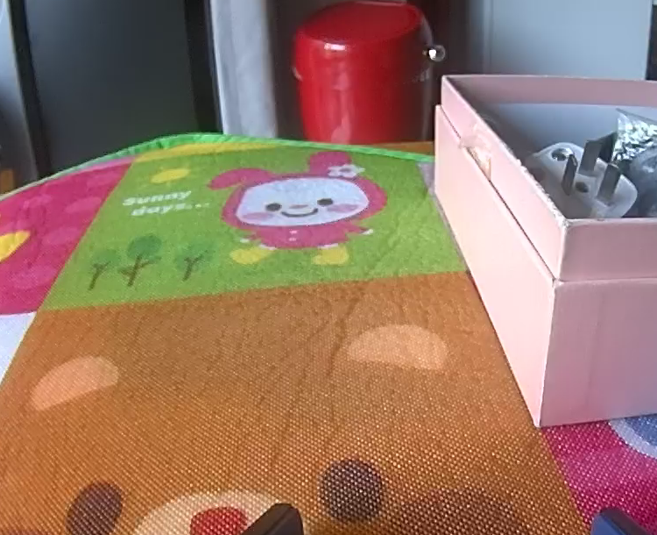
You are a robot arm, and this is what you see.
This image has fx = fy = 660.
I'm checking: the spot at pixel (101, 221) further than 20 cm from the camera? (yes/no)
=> yes
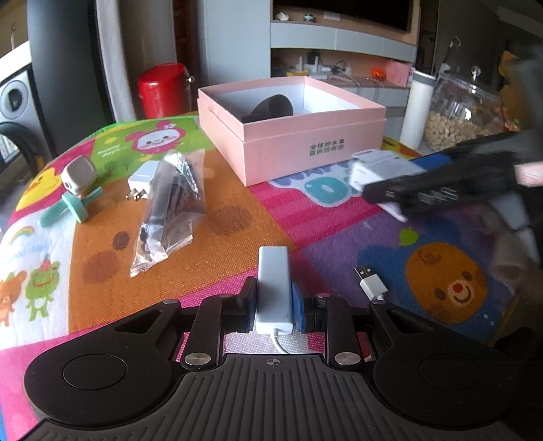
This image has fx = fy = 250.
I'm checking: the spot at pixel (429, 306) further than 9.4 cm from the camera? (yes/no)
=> yes
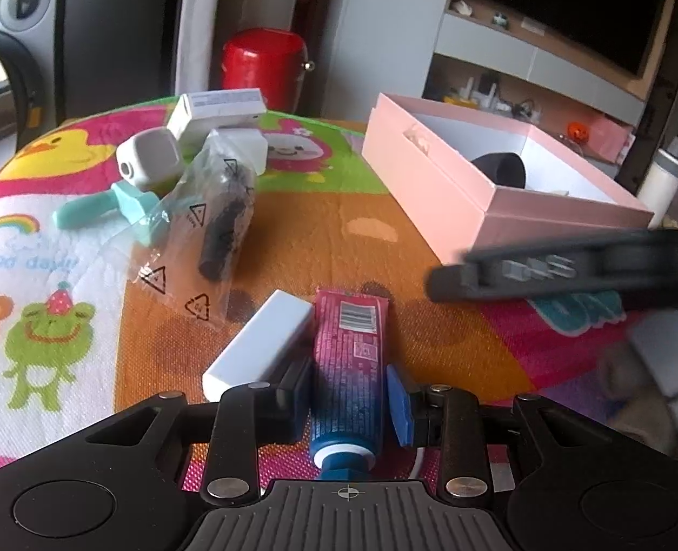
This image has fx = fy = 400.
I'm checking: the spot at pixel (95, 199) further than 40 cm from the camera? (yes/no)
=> no
